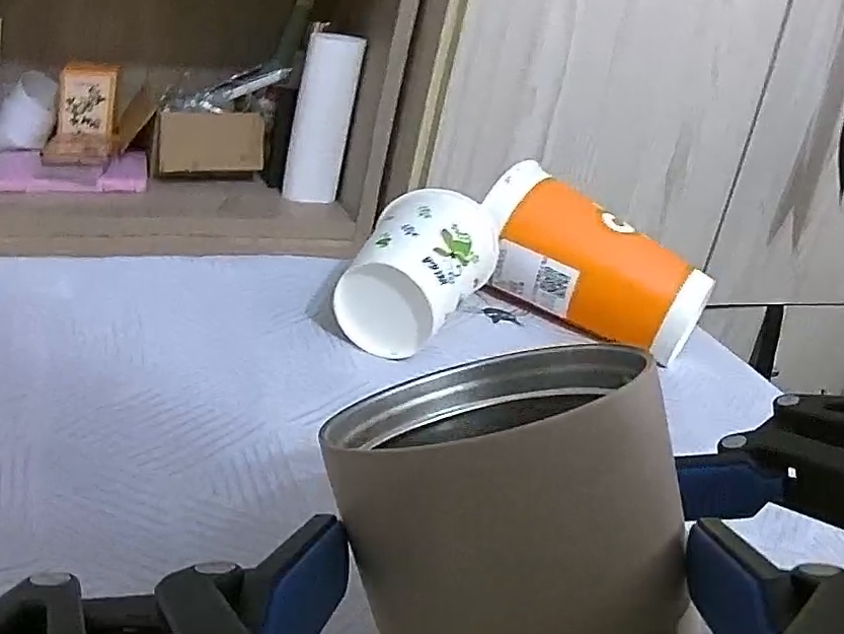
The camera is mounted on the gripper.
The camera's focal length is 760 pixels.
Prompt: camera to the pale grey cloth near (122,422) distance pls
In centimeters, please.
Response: about 27.0 cm

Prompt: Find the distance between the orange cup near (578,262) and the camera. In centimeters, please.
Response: about 42.6 cm

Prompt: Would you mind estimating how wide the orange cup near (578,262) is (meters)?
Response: about 0.067 m

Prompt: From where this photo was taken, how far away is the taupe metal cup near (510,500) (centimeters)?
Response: about 12.1 cm

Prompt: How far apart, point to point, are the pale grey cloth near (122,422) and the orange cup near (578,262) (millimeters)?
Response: about 259 mm

